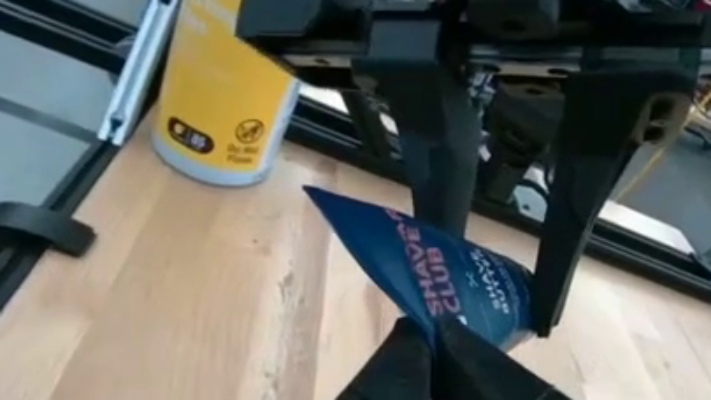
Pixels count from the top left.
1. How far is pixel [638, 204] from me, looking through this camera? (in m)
3.273 m
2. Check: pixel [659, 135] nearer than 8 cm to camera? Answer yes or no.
no
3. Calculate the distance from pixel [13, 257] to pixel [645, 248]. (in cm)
67.9 cm
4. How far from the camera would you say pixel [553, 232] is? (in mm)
154 mm
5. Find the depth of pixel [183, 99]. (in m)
0.442 m
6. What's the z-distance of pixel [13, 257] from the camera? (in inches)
13.5 in
